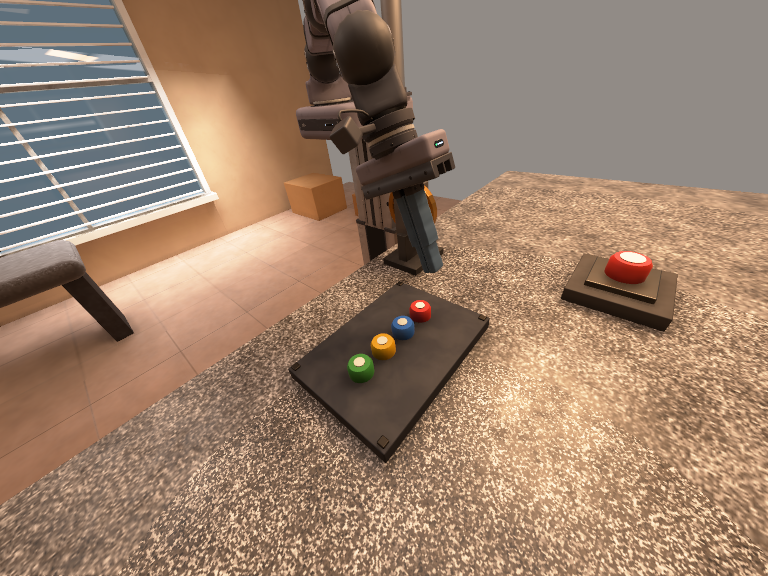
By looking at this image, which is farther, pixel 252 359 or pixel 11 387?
pixel 11 387

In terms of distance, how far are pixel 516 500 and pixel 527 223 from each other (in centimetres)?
70.2

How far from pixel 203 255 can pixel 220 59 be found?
6.100ft

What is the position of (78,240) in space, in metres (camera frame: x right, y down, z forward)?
(-2.451, -0.381, 2.225)

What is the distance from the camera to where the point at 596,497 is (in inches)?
11.30

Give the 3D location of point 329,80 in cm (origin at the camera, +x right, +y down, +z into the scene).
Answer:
(-15.3, -58.2, 77.7)

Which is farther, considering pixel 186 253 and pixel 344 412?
pixel 186 253

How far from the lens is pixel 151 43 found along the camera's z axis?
2.256m

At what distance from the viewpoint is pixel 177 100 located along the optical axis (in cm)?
248.7

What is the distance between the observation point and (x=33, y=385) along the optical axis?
5.360 feet

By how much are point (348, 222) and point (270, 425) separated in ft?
9.493

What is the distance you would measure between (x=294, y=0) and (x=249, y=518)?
425.7cm

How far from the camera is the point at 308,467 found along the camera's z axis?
337 mm

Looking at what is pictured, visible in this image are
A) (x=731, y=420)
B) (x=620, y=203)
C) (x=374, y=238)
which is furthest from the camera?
(x=374, y=238)

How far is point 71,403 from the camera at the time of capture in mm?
1503

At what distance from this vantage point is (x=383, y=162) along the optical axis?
0.355 meters

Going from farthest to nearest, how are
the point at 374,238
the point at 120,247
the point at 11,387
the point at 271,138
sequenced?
the point at 271,138
the point at 120,247
the point at 11,387
the point at 374,238

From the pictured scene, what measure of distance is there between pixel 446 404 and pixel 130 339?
2350 millimetres

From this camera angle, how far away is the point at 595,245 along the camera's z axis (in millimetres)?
667

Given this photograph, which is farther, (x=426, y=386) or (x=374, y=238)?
(x=374, y=238)

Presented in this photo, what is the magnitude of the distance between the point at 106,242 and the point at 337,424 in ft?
10.535

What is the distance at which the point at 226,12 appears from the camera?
253.8 cm

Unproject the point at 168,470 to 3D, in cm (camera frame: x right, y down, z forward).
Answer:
(-27.2, 23.1, 35.0)
